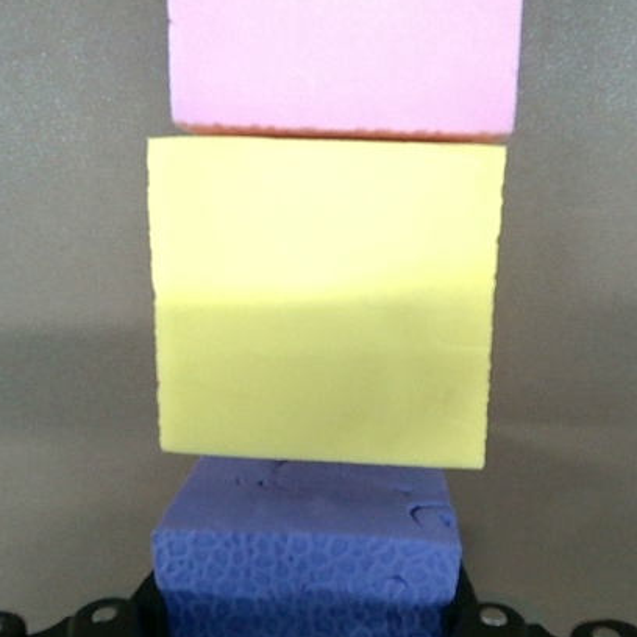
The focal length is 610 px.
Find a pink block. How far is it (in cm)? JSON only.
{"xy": [345, 47], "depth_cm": 10.2}
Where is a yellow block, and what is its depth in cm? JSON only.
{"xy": [322, 327], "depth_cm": 11.6}
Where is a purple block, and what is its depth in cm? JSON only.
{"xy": [305, 594], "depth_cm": 11.7}
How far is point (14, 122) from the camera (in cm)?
15.9
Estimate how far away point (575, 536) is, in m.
0.18
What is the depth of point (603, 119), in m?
0.15
